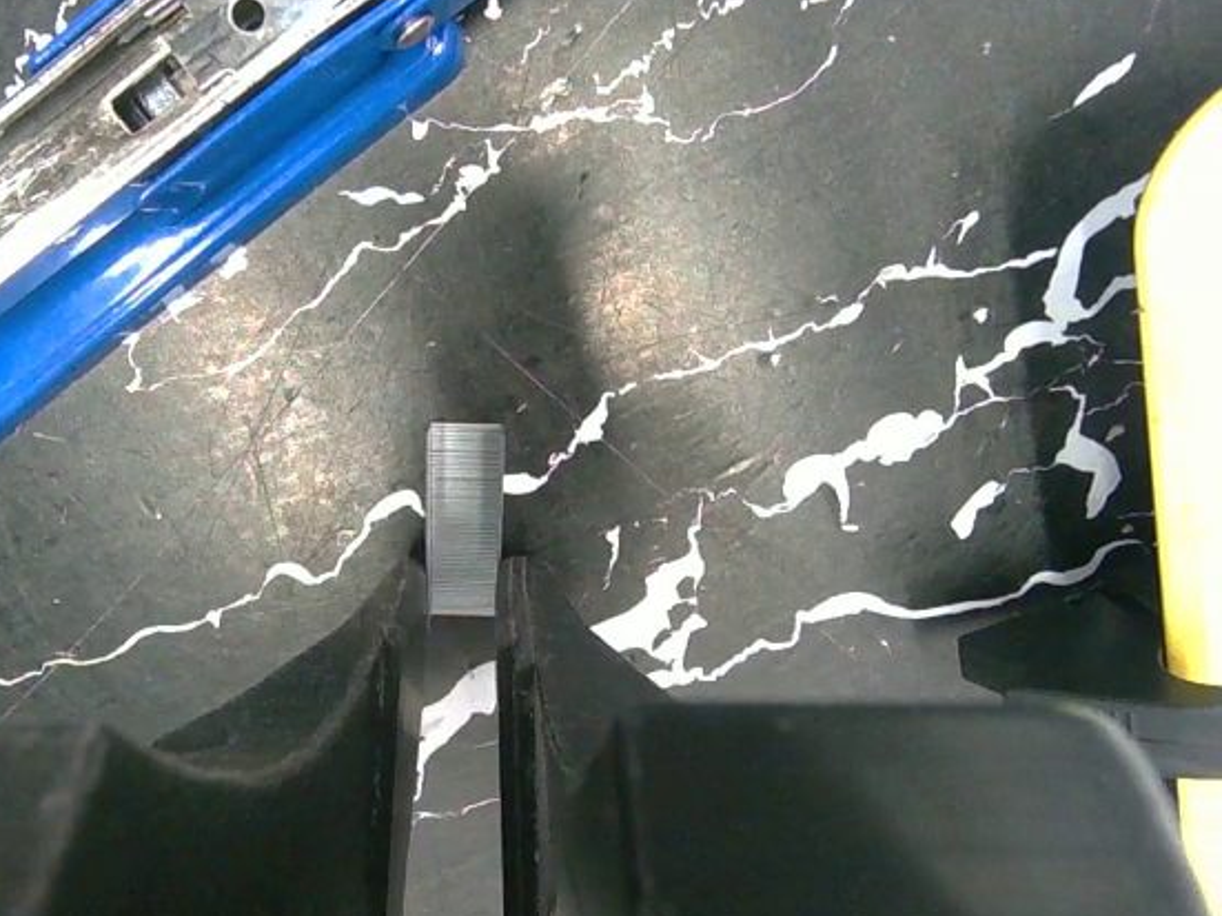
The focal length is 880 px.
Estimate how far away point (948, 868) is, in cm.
3.0
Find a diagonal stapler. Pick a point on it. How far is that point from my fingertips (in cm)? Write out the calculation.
Where the fingertips would meet: at (466, 574), depth ≈ 14.9 cm
Diagonal stapler: at (218, 85), depth ≈ 10.5 cm
Forward = object depth − fingertip depth = 10.5 − 14.9 = -4.4 cm
Right of the fingertips ≈ -2.8 cm
Down from the fingertips ≈ -6.4 cm
Straight-line distance = √(forward² + right² + down²) = √((-4.4)² + (-2.8)² + (-6.4)²) = 8.3 cm
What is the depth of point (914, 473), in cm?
14.8
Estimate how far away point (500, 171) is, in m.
0.13
